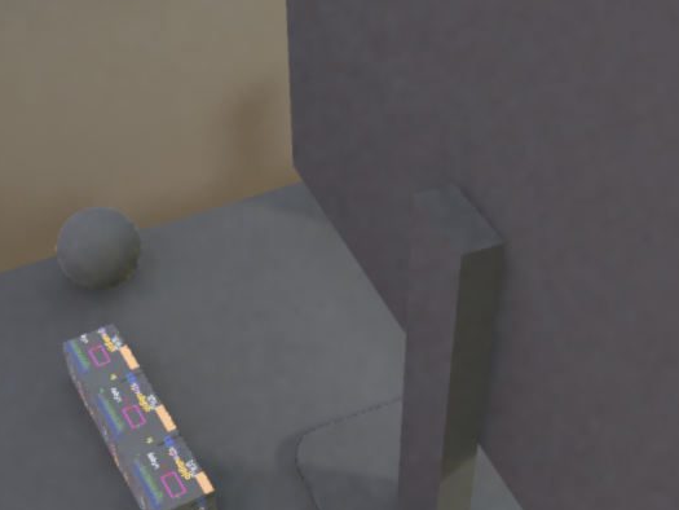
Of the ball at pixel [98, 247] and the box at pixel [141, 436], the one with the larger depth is the ball.
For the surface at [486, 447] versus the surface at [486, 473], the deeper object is the surface at [486, 473].
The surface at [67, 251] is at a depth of 34.0 in.
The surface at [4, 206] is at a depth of 51.2 in.
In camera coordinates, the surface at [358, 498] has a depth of 28.4 in.
